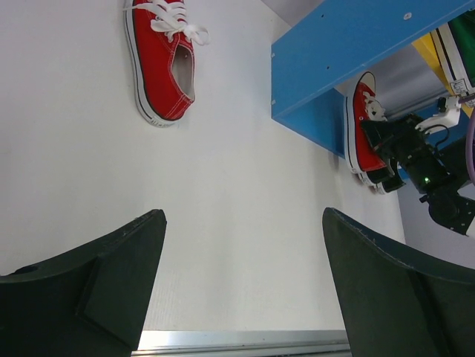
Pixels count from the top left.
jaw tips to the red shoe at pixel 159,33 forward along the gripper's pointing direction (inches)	12.8
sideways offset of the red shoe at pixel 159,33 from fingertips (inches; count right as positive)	-4.6
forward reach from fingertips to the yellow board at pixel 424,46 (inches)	13.3
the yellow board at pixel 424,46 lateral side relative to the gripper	right
